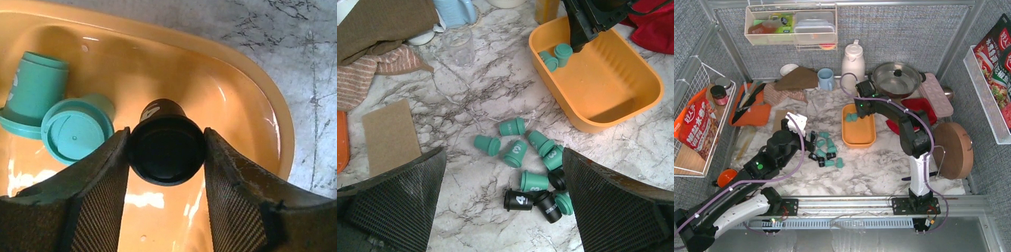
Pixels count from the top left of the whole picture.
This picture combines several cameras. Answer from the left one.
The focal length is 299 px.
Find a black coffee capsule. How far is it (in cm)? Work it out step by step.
Location: (165, 150)
Edge pixels: (139, 122), (193, 176)
Size in pixels = sqrt((193 - 139)^2 + (176 - 122)^2) = 76 px
Physical size: about 3.5 cm
Distance from the camera = focal length * physical size / size in pixels = 299 * 3.5 / 76 = 13.8 cm
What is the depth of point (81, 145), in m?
0.148
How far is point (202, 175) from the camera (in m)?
0.198
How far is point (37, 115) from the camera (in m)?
0.154
